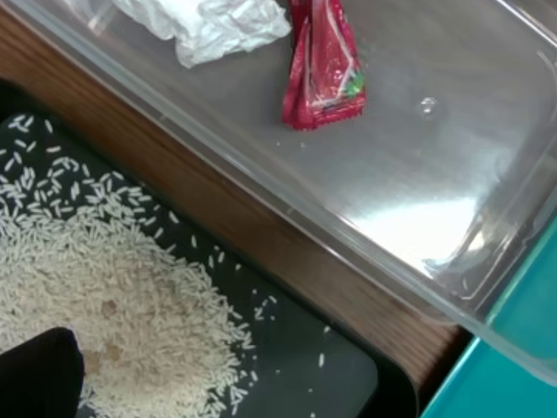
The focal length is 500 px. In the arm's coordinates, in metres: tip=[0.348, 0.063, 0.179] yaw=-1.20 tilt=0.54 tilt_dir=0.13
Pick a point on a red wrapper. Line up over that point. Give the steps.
Red wrapper: pixel (327, 92)
Going straight down, the gripper lands at: (274, 262)
Gap right in the image ≈ 0.024 m
Gap up in the image ≈ 0.089 m
Image right, in the arm's axes = (cos(yaw), sin(yaw)) = (cos(-1.20), sin(-1.20)) = (0.362, -0.932)
Image up, in the arm's axes = (-sin(yaw), cos(yaw)) = (0.932, 0.362)
Move = gap right · image right + gap up · image up = 0.024 · (0.362, -0.932) + 0.089 · (0.932, 0.362) = (0.092, 0.010) m
New position = tip + move = (0.348, 0.063) + (0.092, 0.010) = (0.440, 0.073) m
Distance to move = √(0.092² + 0.010²) = 0.093 m
Lined up to begin with (within 0.02 m)? 0.093 ≥ 0.02, so no
